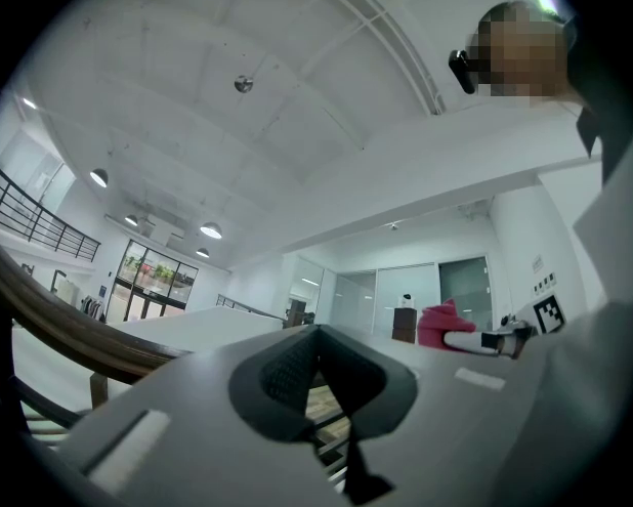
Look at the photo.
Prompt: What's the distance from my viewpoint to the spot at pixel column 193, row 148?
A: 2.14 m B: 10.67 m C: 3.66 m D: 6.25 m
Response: A: 2.14 m

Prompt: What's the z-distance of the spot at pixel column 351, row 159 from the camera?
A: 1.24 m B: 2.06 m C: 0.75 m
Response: B: 2.06 m

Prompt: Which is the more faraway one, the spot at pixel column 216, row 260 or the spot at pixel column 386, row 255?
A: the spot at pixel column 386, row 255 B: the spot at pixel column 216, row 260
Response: B: the spot at pixel column 216, row 260

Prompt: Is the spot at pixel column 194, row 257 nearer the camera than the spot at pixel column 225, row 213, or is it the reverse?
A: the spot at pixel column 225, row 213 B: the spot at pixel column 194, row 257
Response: A: the spot at pixel column 225, row 213

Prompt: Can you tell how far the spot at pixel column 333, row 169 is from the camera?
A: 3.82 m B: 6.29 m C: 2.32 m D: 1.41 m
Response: C: 2.32 m

